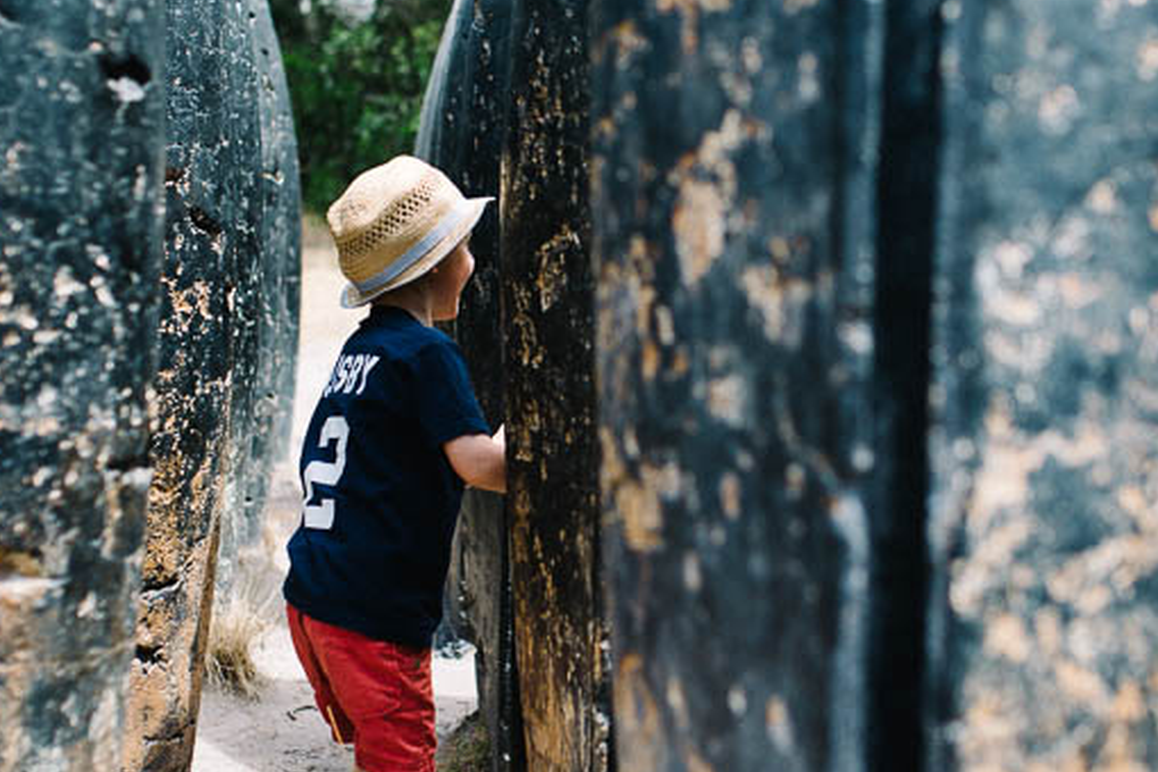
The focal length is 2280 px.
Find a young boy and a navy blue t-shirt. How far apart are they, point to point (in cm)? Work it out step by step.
Young boy: at (371, 559), depth ≈ 283.1 cm
Navy blue t-shirt: at (382, 482), depth ≈ 282.4 cm
Difference in the image plane ≈ 9.8 cm
Depth difference = 283.1 - 282.4 = 0.7 cm
Straight-line distance = √(difference in the image plane² + depth difference²) = √(9.8² + 0.7²) = 9.8 cm
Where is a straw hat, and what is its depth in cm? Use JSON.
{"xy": [398, 225], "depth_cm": 282.6}
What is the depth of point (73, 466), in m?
1.89
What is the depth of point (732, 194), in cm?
165.0
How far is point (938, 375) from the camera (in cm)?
158.8
